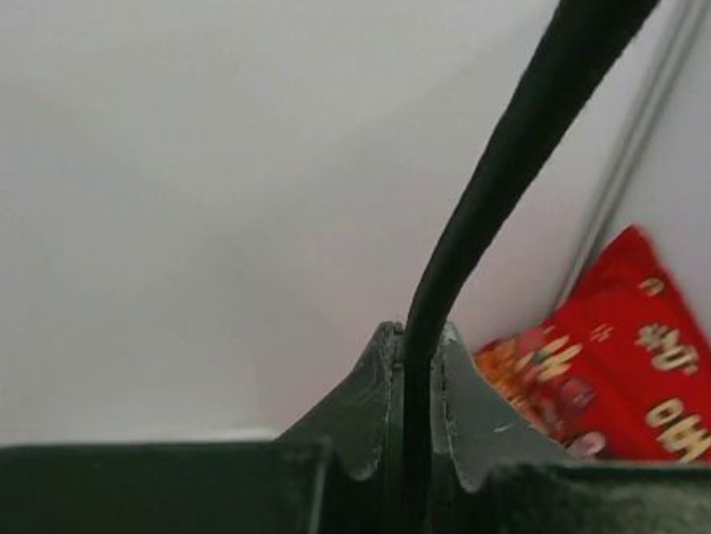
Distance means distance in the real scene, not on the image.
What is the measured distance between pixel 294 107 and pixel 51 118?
0.213 m

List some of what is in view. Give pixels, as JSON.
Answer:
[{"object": "long black cable", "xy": [535, 113]}]

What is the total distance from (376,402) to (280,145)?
22.40 inches

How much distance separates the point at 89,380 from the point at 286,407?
256mm

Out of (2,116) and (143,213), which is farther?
(143,213)

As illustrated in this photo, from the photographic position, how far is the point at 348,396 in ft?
0.318

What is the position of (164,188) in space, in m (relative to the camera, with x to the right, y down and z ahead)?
(-0.182, -0.076, 0.615)

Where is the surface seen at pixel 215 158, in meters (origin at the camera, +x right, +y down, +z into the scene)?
(-0.135, -0.106, 0.618)

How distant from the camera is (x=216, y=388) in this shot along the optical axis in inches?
30.62

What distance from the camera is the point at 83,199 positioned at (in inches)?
23.14

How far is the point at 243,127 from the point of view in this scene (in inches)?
24.17

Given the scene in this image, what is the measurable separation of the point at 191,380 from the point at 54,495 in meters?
0.751

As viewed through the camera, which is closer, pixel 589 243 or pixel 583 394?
pixel 583 394

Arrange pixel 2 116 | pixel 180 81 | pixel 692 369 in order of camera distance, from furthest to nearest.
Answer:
1. pixel 692 369
2. pixel 180 81
3. pixel 2 116

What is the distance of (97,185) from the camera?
1.923ft

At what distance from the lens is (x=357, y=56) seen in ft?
2.040

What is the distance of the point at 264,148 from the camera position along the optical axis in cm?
63.4

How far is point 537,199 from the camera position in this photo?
846 millimetres
